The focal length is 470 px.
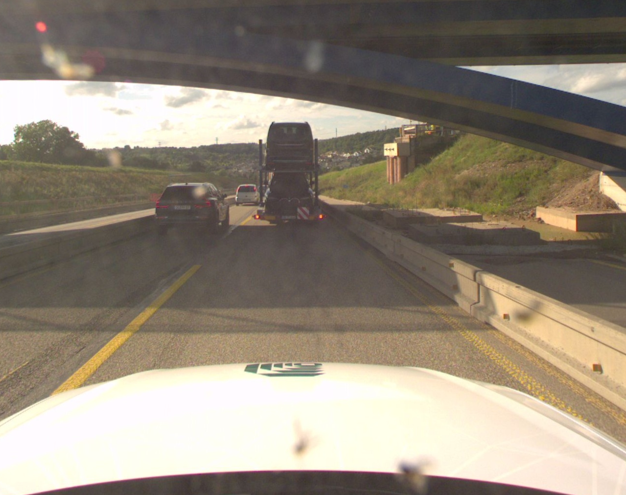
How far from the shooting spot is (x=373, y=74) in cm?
1383

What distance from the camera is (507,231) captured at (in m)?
17.7

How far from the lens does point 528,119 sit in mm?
15950

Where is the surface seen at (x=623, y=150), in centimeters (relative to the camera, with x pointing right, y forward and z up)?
(1251, 1999, 397)

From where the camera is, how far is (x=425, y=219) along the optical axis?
21.9m

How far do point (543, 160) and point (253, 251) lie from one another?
79.8 ft

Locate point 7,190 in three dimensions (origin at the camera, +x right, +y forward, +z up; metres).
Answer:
(-47.68, 69.93, 8.60)

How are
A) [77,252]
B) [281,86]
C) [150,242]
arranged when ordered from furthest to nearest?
[281,86] → [150,242] → [77,252]

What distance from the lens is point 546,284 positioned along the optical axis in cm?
732

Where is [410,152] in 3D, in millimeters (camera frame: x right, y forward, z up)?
(9073, 45045, 8983)

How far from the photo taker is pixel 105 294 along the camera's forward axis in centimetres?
659

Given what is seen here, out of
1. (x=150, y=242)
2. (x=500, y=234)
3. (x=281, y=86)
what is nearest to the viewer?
(x=150, y=242)

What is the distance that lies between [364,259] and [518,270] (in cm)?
274

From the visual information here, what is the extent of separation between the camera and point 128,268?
336 inches

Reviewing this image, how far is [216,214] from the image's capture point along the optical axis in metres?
14.3

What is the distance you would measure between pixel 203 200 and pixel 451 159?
25.9 meters

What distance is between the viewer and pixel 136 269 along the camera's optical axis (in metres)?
8.62

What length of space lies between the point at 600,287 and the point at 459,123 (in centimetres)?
1365

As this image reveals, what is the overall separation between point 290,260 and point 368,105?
37.2 ft

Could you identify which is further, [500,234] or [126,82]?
[126,82]

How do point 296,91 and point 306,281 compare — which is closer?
point 306,281

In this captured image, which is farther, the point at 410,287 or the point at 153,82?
the point at 153,82

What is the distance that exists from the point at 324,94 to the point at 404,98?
10.7 feet
